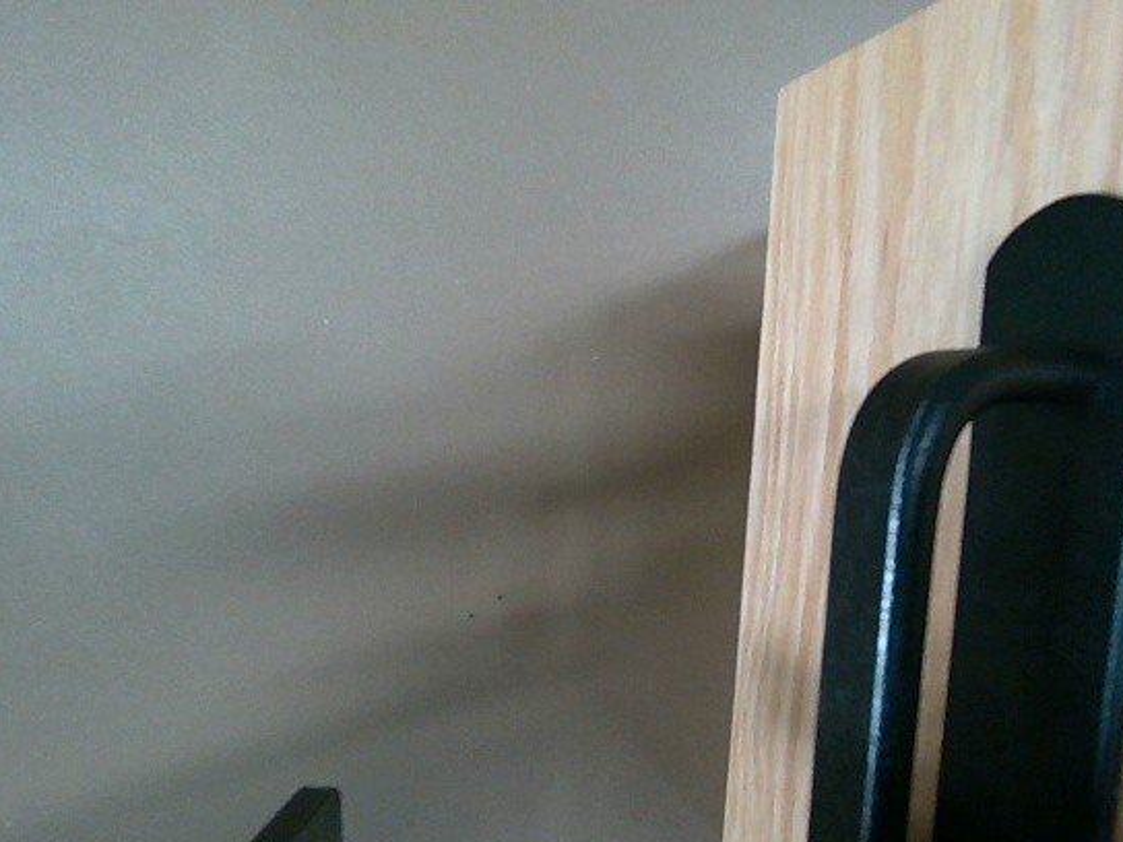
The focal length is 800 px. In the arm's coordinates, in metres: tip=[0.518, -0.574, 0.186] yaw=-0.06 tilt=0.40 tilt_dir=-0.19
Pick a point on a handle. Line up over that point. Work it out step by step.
Handle: at (892, 684)
Going straight down, the gripper lands at: (424, 548)
Gap right in the image ~ 0.019 m
Gap up in the image ~ 0.043 m, after correcting for the viewing angle (in raw pixels, the point is below the landing spot)
Image right, in the arm's axes = (cos(yaw), sin(yaw)) = (cos(-0.06), sin(-0.06)) = (0.998, -0.060)
Image up, in the arm's axes = (-sin(yaw), cos(yaw)) = (0.060, 0.998)
Move = gap right * image right + gap up * image up = 0.019 * (0.998, -0.060) + 0.043 * (0.060, 0.998) = (0.022, 0.042) m
Goal = tip + move = (0.518, -0.574) + (0.022, 0.042) = (0.540, -0.532) m
Distance to move = sqrt(0.022**2 + 0.042**2) = 0.047 m
Lined up before the move (within 0.02 m)? 0.047 >= 0.02, so no
